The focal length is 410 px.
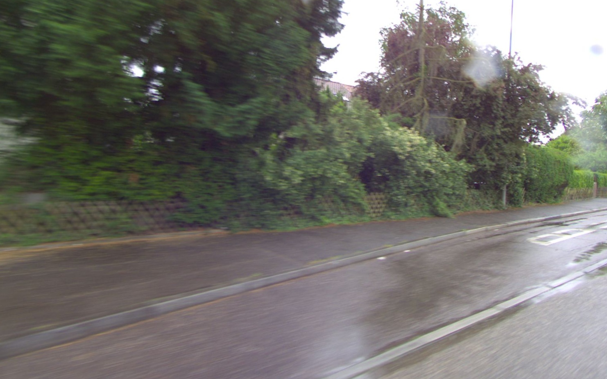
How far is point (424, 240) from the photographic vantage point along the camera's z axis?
8125 millimetres

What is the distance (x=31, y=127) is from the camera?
651 centimetres

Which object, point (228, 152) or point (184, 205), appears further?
point (228, 152)

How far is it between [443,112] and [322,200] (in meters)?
6.43

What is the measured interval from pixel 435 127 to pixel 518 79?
3.08 metres

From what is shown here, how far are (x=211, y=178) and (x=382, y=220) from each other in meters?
4.71

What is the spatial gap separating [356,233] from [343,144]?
8.25ft

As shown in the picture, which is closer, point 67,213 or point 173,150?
point 67,213

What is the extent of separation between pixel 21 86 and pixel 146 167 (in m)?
2.09

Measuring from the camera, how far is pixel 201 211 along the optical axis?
25.4ft

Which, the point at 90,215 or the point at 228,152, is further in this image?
the point at 228,152

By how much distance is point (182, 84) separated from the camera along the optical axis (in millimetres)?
6713

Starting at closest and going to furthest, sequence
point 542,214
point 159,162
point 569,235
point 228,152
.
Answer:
1. point 159,162
2. point 228,152
3. point 569,235
4. point 542,214

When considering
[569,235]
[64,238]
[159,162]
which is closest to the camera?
[64,238]

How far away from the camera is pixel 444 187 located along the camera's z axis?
11965 mm

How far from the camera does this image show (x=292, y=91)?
414 inches

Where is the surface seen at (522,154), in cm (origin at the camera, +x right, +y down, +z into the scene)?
(860, -134, 1559)

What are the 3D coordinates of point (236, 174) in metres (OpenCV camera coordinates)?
(-1.28, -0.28, 7.91)

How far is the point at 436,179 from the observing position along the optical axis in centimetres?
1190

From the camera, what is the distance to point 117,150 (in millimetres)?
7264

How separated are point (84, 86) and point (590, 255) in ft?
29.9

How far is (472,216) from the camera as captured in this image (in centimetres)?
1186

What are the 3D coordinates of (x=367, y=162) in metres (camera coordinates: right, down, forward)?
(1.89, -0.76, 11.91)
